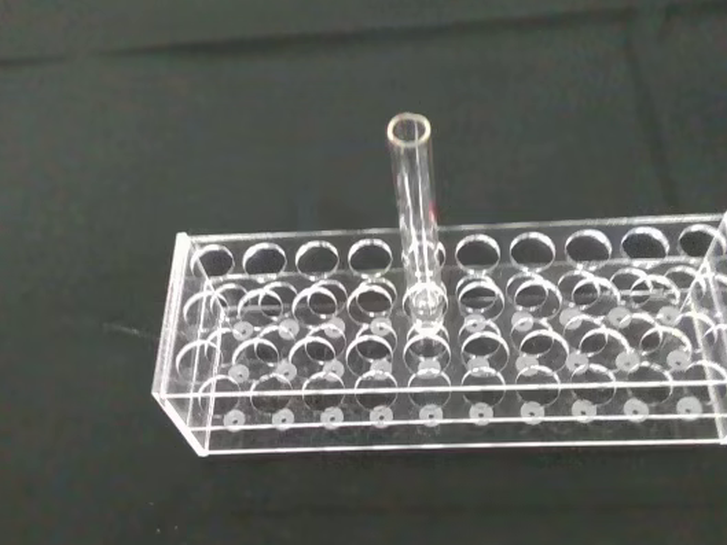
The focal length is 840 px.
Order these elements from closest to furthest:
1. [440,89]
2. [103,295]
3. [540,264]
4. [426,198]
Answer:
[426,198]
[540,264]
[103,295]
[440,89]

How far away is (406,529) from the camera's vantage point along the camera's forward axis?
0.376 metres

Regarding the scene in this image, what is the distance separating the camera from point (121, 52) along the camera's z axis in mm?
562

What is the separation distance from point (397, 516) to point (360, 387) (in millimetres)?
66

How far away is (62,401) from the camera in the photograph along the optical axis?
1.397 ft

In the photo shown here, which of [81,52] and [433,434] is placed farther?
[81,52]

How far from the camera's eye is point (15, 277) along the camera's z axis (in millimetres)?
470

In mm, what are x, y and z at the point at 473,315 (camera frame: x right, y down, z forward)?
(48, 19, 365)

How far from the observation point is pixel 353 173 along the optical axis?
1.601 ft

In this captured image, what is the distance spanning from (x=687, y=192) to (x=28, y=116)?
0.400 metres

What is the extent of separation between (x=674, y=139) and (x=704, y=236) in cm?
13.5

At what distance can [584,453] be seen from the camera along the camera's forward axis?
386 millimetres

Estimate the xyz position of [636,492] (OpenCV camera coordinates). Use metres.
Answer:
(0.122, 0.098, 0.376)

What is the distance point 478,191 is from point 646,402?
155 mm

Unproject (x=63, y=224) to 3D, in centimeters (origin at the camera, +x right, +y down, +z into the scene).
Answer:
(-17.2, -2.8, 48.7)

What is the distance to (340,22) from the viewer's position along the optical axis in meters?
0.558

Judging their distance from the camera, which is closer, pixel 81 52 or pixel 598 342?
pixel 598 342

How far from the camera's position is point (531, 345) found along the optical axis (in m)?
0.365

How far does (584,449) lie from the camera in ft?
1.271

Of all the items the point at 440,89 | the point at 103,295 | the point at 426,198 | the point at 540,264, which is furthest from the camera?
the point at 440,89

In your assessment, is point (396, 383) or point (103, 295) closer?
point (396, 383)

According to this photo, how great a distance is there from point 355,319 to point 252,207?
0.461 feet

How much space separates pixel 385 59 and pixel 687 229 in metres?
0.244
